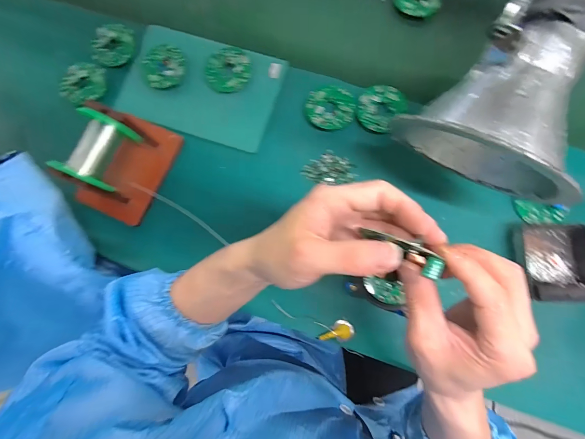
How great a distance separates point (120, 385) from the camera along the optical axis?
0.235 meters

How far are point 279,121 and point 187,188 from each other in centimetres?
15.9

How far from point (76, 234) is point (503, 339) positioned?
15.98 inches

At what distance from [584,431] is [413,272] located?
1.281 feet

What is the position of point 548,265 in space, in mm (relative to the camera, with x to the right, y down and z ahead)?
(319, 57, 363)

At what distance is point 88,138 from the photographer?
34.3 cm

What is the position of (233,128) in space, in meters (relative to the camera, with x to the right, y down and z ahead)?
(-0.082, -0.127, 0.418)

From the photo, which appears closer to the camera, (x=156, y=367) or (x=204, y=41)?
(x=156, y=367)

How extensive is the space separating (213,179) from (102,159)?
0.426ft

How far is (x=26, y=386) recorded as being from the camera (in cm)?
27.4

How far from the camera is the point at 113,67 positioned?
1.452 feet

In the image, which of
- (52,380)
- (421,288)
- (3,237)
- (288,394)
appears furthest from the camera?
(288,394)

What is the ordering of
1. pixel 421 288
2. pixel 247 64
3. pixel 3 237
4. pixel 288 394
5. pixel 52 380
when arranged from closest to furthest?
pixel 421 288 → pixel 52 380 → pixel 3 237 → pixel 288 394 → pixel 247 64

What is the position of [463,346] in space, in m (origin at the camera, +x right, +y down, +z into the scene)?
(0.109, 0.080, 0.185)

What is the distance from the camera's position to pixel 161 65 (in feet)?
1.405

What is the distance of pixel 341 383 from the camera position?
1.602ft

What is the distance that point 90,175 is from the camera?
0.347 meters

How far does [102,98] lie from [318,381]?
0.507 m

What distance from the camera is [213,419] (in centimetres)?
24.8

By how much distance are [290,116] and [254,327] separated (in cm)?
36.3

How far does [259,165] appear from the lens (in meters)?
0.422

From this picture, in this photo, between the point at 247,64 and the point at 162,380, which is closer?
the point at 162,380

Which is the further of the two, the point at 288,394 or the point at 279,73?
the point at 279,73
